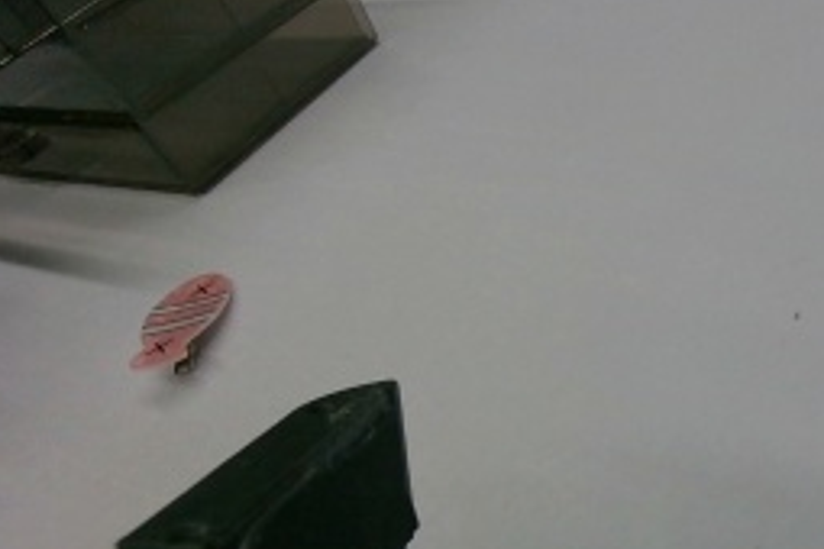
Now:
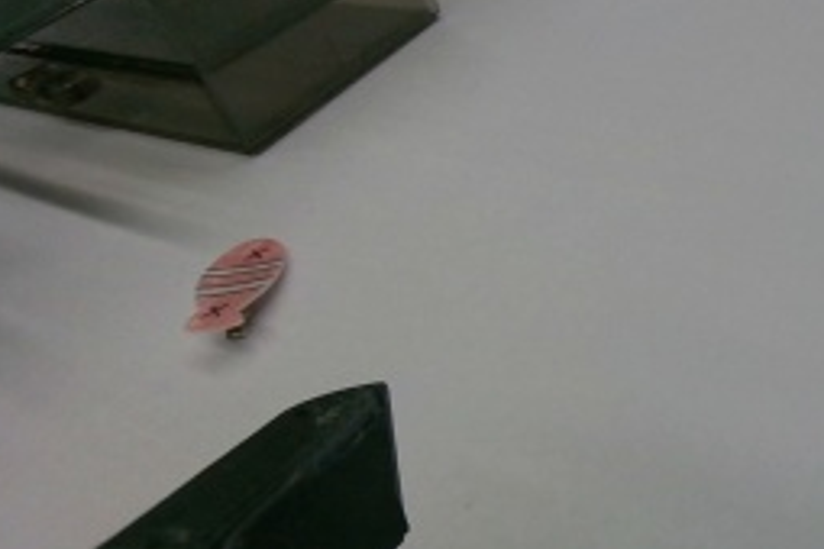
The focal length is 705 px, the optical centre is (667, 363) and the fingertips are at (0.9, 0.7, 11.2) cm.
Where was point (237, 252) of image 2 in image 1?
[183, 289]
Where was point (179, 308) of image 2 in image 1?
[125, 348]
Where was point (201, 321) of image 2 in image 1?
[147, 358]
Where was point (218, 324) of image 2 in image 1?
[163, 359]
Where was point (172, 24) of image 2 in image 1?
[105, 74]
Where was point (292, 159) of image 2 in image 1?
[238, 195]
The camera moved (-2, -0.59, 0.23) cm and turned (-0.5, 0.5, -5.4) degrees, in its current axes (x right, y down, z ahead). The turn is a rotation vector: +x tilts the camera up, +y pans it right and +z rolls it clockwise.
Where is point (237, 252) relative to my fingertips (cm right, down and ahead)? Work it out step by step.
Match in image 1: (183, 289)
Lens distortion: small
With the camera's turn undone = (183, 289) rotated by (0.5, -0.5, 5.4) degrees = (183, 236)
Shift in x = 183 - 237 = -54 px
Pixels from centre = 183 - 667 = -484 px
Depth = (focal length * move right - pixels from centre * move ahead) / shift = (705 * (-2) - (-484) * 0.23) / (-54) = (-1410 - (-111.32)) / (-54) = -1298.68 / (-54) = 24.0 cm
Right of the camera: about -14.8 cm
Down from the camera: about -3.8 cm
Offset = (right, down, depth) - fingertips = (-14.8, -3.8, 24.0) - (0.9, 0.7, 11.2) = (-15.7, -4.5, 12.8) cm
Between the fingers? no
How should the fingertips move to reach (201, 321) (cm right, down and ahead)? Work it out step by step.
Match in image 1: (147, 358)
Lens distortion: small
With the camera's turn undone = (147, 358) rotated by (0.5, -0.5, 5.4) degrees = (140, 302)
Shift in x = 140 - 201 = -61 px
Pixels from centre = 140 - 667 = -527 px
Depth = (focal length * move right - pixels from centre * move ahead) / shift = (705 * (-2) - (-527) * 0.23) / (-61) = (-1410 - (-121.21)) / (-61) = -1288.79 / (-61) = 21.1 cm
Right of the camera: about -14.1 cm
Down from the camera: about -1.3 cm
Offset = (right, down, depth) - fingertips = (-14.1, -1.3, 21.1) - (0.9, 0.7, 11.2) = (-15.0, -2.0, 9.9) cm
Between the fingers? no
